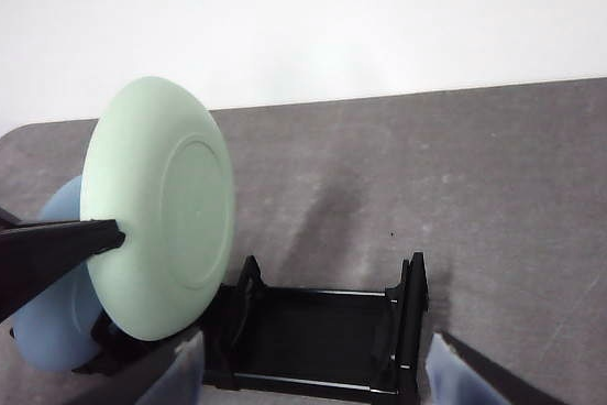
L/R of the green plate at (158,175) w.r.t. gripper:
Left.
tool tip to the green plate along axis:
227 millimetres.
